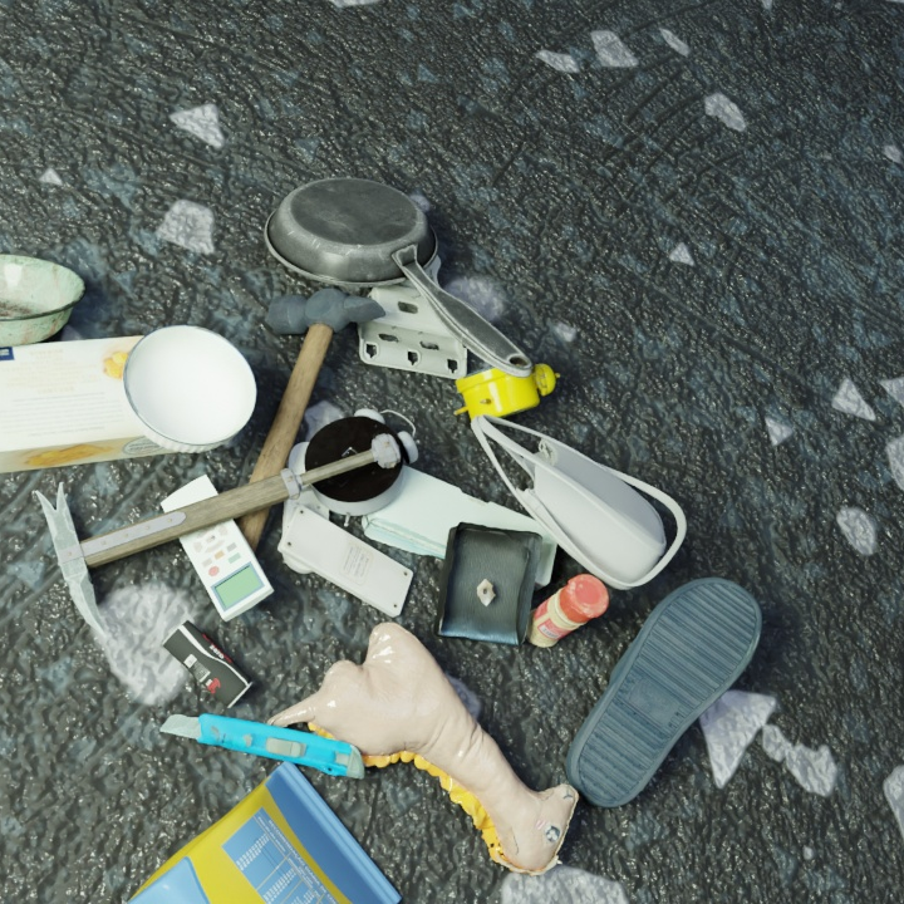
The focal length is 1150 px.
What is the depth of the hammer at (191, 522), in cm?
101.5
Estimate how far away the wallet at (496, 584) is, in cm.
111.1
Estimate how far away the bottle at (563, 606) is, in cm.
110.9
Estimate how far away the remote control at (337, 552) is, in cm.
109.3
